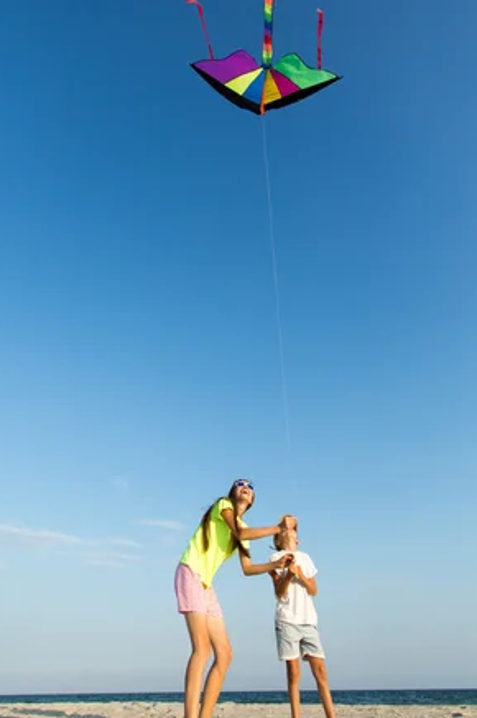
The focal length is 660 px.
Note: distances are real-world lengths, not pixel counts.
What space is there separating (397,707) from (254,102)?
6345mm

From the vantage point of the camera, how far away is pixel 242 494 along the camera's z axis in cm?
426

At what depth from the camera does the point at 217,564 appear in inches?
164

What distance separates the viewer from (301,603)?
4.41 m

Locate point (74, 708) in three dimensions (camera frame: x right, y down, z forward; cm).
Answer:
(-174, 367, 728)

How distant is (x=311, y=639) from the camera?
439cm

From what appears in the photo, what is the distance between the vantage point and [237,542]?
420 cm

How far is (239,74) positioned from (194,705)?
538 cm

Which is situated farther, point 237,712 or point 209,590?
point 237,712

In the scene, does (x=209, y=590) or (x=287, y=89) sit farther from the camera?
(x=287, y=89)

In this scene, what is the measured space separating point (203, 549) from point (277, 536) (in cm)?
65

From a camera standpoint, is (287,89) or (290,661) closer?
(290,661)

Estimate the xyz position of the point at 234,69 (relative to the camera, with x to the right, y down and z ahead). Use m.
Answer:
(-0.04, -2.88, 6.40)

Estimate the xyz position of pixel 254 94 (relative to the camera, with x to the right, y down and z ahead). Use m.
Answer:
(0.15, -2.58, 6.28)

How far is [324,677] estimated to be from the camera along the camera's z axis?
4.37m

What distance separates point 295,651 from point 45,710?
4.12 metres

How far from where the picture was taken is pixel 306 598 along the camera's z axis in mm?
4445

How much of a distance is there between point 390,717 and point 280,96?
5.79 metres

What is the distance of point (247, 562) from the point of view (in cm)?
426

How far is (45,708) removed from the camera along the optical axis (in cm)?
744

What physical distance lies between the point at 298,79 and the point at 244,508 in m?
4.23
